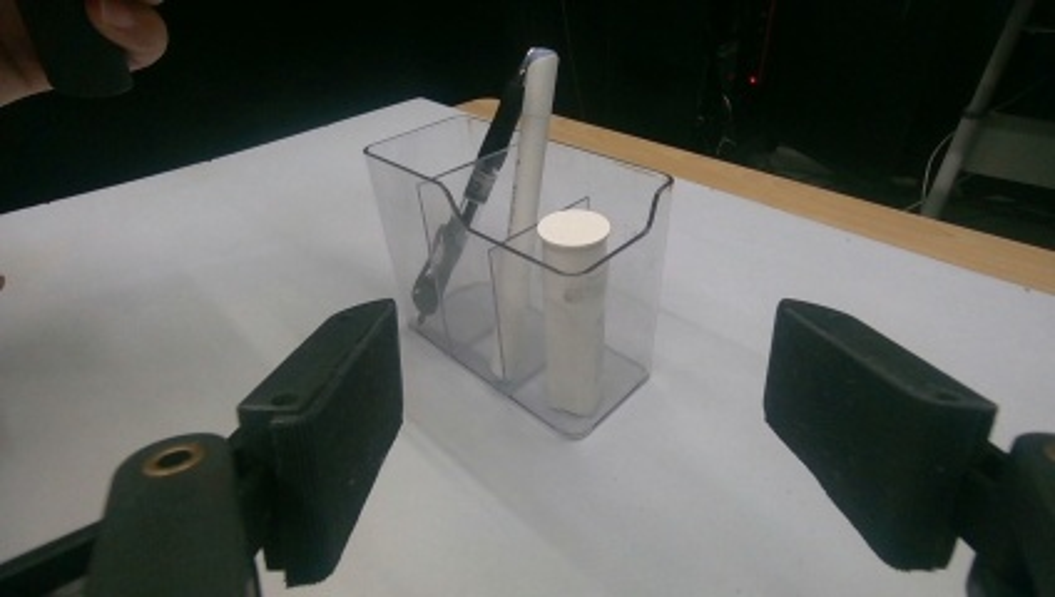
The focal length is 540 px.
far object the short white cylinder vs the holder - The holder.
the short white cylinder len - 81 mm.
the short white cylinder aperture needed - 21 mm.
